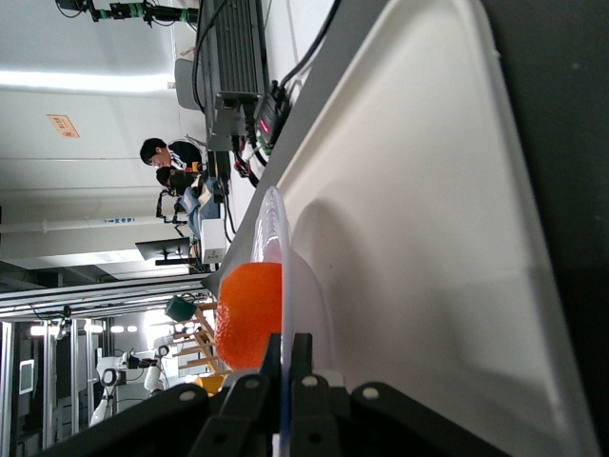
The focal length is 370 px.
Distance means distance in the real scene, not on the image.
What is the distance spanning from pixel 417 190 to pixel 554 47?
0.207ft

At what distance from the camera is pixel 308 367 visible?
132 mm

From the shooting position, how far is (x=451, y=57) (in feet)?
0.39

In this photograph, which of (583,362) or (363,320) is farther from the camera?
(363,320)

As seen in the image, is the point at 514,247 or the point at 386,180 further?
the point at 386,180

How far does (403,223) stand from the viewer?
15.2 cm

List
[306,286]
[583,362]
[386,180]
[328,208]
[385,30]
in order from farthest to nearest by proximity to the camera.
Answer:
[328,208]
[306,286]
[386,180]
[385,30]
[583,362]

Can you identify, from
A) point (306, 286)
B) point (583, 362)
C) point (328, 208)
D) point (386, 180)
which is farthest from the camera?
point (328, 208)

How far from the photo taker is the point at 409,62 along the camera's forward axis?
139mm

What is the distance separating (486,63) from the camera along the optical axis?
0.338ft

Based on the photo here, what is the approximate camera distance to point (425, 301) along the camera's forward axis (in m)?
0.14

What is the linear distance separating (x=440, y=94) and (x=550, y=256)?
6.4 centimetres

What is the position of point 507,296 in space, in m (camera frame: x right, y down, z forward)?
(0.056, 0.019, 0.102)

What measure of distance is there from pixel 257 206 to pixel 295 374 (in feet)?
1.32

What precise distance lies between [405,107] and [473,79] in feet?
0.12

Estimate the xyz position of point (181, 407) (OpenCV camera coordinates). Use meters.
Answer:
(-0.037, 0.052, 0.106)

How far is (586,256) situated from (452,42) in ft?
0.25

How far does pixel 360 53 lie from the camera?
0.16 metres

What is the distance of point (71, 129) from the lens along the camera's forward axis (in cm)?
356.3

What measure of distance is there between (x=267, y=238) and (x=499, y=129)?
18.2cm

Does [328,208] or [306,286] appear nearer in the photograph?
[306,286]

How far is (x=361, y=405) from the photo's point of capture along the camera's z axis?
0.11m

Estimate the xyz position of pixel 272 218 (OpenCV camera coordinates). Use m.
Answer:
(-0.023, -0.007, 0.241)
